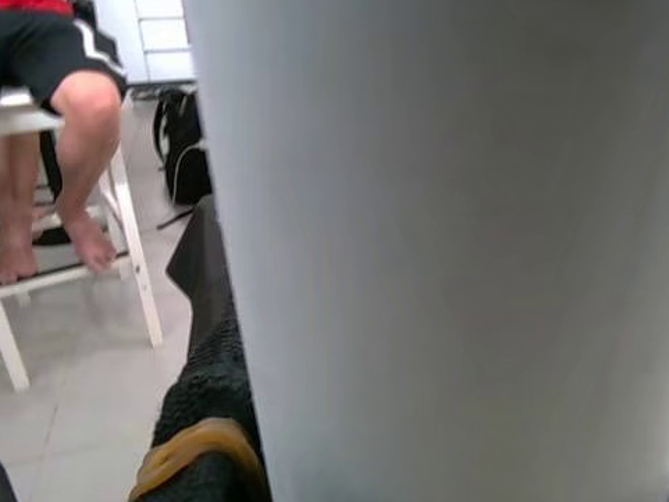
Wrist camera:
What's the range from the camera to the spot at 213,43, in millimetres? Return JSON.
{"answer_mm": 49}

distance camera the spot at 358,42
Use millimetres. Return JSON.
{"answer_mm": 42}

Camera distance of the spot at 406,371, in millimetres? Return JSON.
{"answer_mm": 54}

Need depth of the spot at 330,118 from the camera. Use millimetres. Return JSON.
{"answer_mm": 45}

